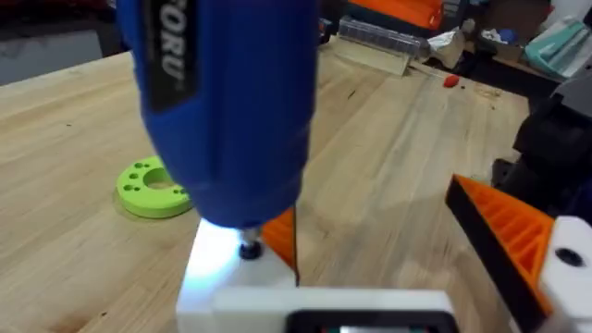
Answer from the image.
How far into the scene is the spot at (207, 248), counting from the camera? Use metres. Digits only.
0.112
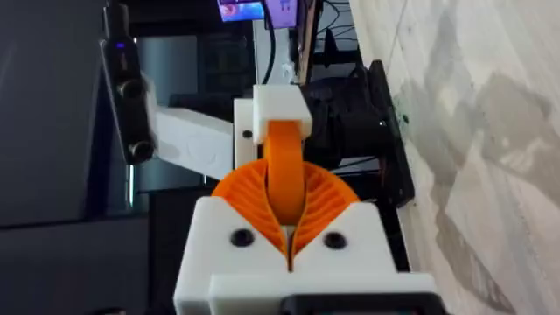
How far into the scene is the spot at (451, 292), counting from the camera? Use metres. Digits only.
0.326
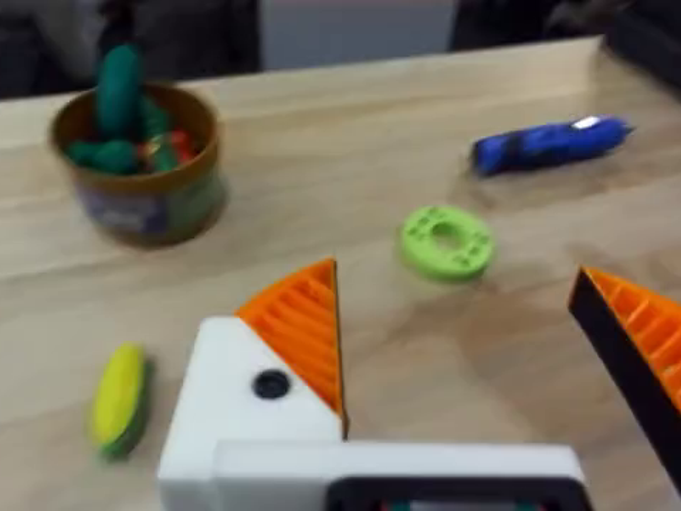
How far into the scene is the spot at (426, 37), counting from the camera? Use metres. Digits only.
1.637
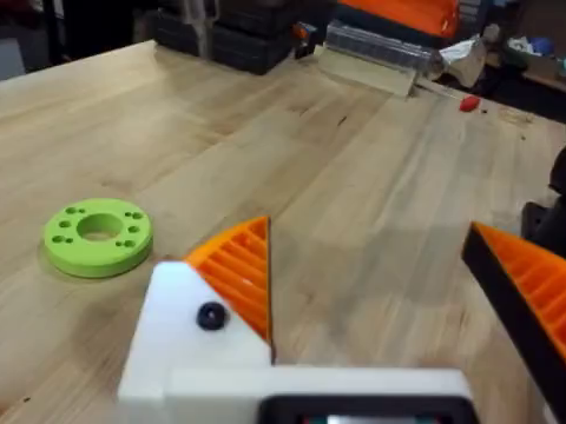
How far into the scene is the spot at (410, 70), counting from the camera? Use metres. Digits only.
0.796
